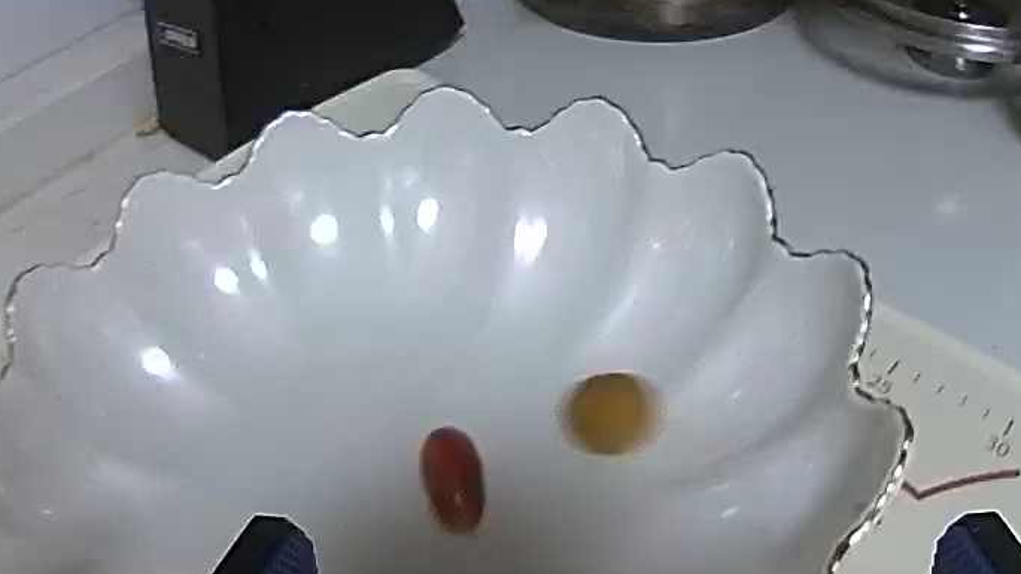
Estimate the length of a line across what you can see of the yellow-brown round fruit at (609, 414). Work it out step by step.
Actual span ~ 3.2 cm
Endpoints: (564, 414), (658, 414)
Apparent span = 658 - 564 = 94 px
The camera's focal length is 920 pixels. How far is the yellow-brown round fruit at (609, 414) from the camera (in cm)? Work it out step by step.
Depth = focal length * actual span / apparent span = 920 * 3.2 / 94 = 31.3 cm
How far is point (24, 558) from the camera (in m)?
0.223
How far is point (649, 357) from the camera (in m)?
0.319
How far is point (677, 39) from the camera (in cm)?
53.8
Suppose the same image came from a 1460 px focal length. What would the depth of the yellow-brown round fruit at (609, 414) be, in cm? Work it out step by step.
Depth = focal length * actual span / apparent span = 1460 * 3.2 / 94 = 49.7 cm
